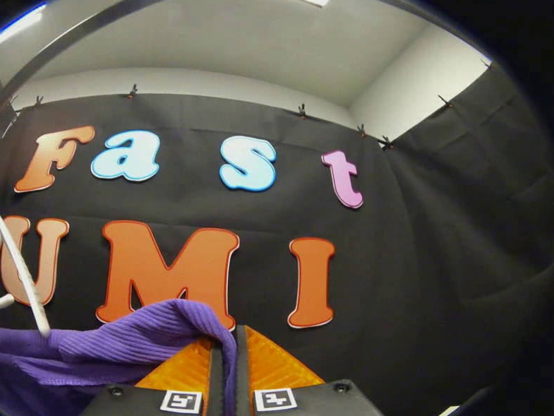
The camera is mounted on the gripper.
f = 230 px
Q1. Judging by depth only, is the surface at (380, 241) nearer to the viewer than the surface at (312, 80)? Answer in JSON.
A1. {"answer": true}

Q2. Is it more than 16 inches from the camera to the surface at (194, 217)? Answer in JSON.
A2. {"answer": true}

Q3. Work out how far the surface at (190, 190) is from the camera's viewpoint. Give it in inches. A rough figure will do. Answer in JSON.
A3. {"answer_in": 26}

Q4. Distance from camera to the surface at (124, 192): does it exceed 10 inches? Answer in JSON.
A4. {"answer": true}

